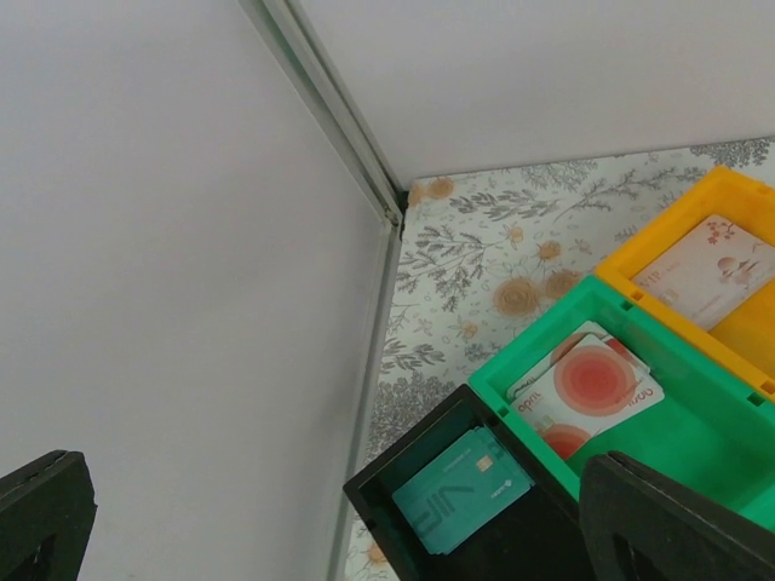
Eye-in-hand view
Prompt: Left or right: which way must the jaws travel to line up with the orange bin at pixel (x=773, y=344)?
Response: right

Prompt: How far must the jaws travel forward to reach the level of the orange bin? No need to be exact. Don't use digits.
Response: two hundred fifty-five millimetres

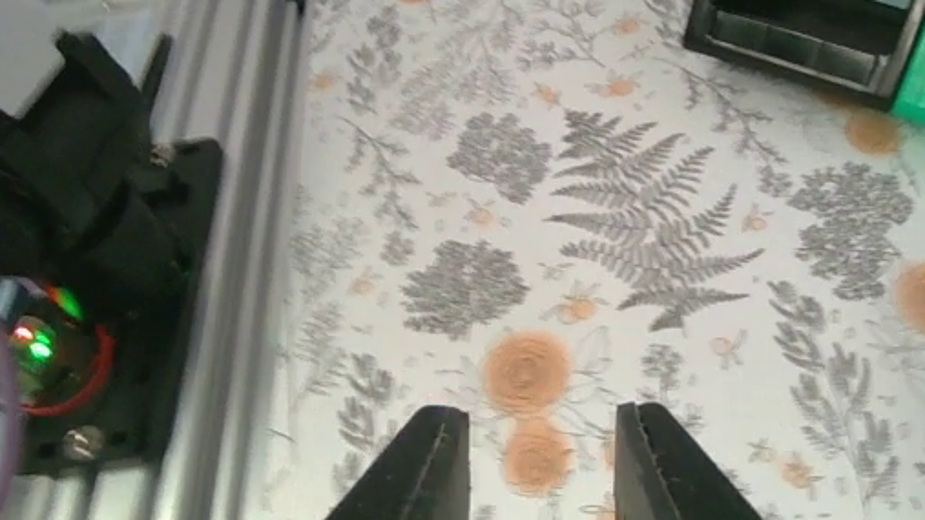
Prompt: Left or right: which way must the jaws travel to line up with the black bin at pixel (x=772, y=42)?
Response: right

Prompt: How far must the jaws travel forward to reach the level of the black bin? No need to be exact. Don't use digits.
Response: three hundred fifty-two millimetres

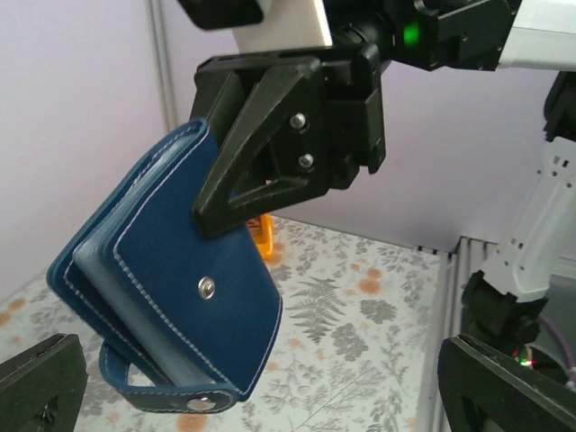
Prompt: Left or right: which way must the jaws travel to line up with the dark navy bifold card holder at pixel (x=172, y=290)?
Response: left

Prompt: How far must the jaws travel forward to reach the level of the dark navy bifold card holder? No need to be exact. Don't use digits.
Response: forty-six millimetres

